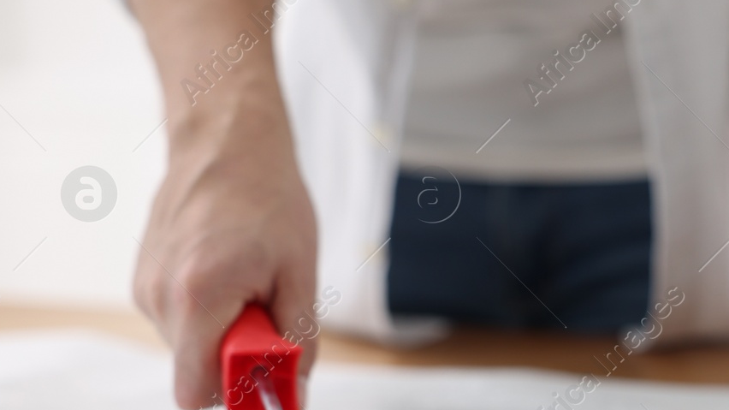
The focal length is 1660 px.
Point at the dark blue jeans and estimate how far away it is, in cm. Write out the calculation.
Pixel: (520, 252)
Endpoints: (391, 244), (648, 260)
Apparent size = √((648 - 391)² + (260 - 244)²) = 257 px
Physical size ≈ 19.6 cm
Depth = focal length · physical size / apparent size = 1660 · 19.6 / 257 = 126.6 cm
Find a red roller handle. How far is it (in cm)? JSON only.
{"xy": [251, 356], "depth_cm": 75.9}
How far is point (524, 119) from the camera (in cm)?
122.9
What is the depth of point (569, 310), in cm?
131.3
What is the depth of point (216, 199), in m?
0.836
